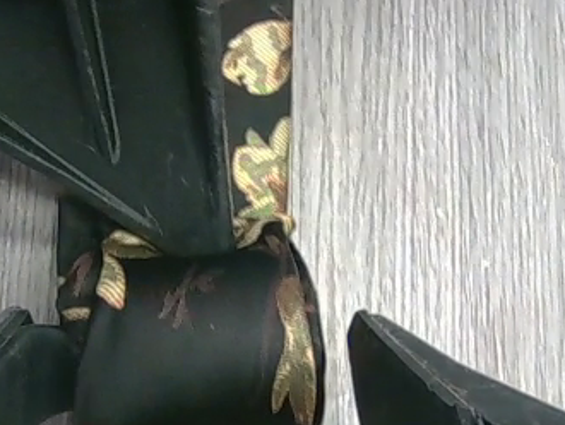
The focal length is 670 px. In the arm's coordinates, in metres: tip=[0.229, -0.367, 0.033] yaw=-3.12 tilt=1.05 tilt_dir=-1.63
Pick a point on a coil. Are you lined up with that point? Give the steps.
Coil: at (185, 355)
Spot straight below the gripper: (197, 329)
Offset right in the image ≈ -0.004 m
Offset up in the image ≈ -0.006 m
Image right, in the arm's axes = (cos(yaw), sin(yaw)) = (cos(-3.12), sin(-3.12)) = (-1.000, -0.022)
Image up, in the arm's axes = (-sin(yaw), cos(yaw)) = (0.022, -1.000)
Move = offset right × image right + offset up × image up = -0.004 × (-1.000, -0.022) + (-0.006) × (0.022, -1.000) = (0.004, 0.006) m
Goal = tip + move = (0.229, -0.367) + (0.004, 0.006) = (0.233, -0.361) m
Distance to move = √(0.004² + 0.006²) = 0.007 m
Lined up (within 0.02 m)? 0.007 < 0.02, so yes
